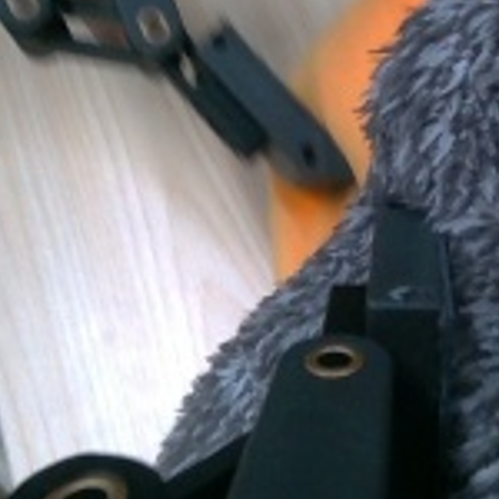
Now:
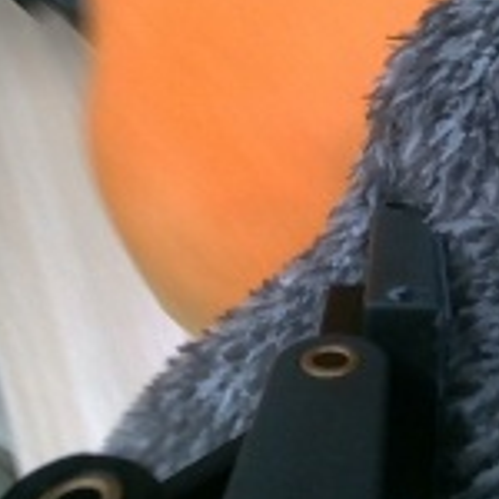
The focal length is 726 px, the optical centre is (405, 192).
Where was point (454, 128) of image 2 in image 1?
moved
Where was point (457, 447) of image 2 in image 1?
moved
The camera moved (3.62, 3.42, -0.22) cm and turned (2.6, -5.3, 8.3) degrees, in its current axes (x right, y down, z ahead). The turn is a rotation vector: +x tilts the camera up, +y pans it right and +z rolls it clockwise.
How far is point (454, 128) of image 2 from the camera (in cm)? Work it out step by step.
Same point in image 1: it moved, so can't triangulate
Depth by eye: about 9.5 cm
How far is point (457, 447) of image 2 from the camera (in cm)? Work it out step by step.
Same point in image 1: it moved, so can't triangulate
Depth by eye: about 7.9 cm
